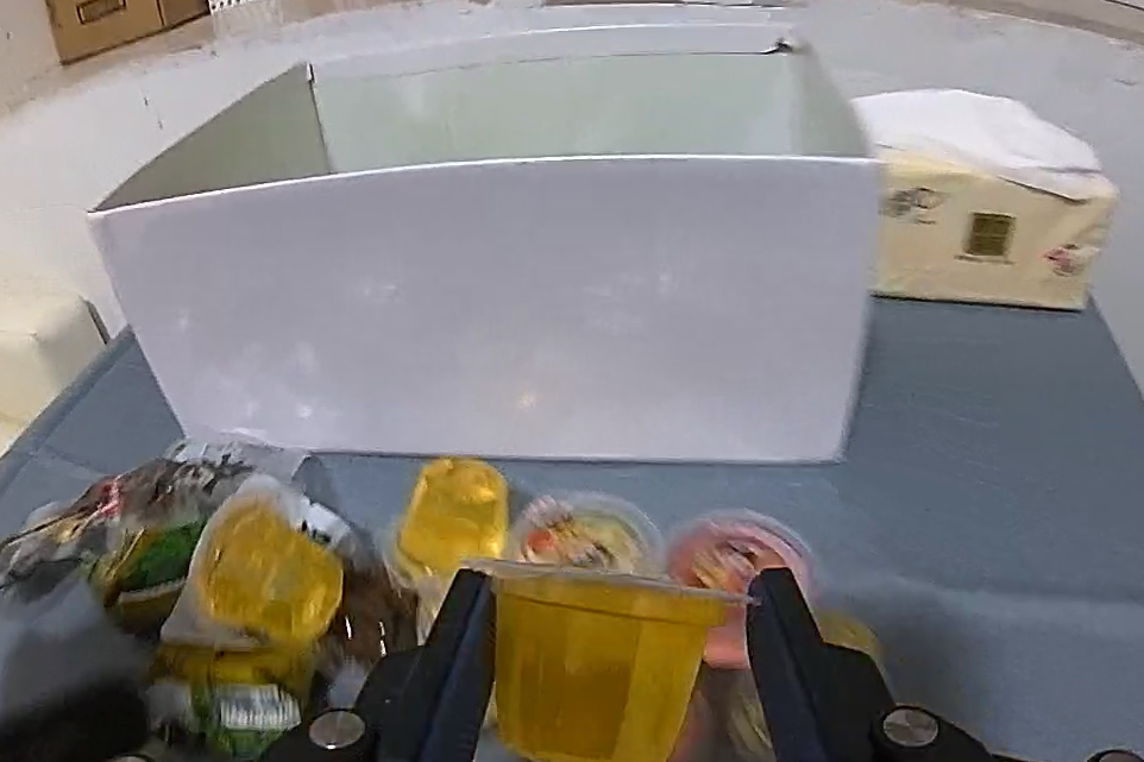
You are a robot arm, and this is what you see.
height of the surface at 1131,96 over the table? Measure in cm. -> 8.9
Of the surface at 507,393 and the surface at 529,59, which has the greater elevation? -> surface at 529,59
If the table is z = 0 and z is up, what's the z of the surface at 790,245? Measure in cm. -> 9.3
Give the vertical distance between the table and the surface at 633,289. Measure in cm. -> 7.6
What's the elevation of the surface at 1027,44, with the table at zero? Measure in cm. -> 11.0
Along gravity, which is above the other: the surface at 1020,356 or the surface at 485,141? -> surface at 485,141
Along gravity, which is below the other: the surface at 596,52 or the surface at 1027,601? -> surface at 1027,601
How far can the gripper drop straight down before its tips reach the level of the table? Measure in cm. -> 8.4
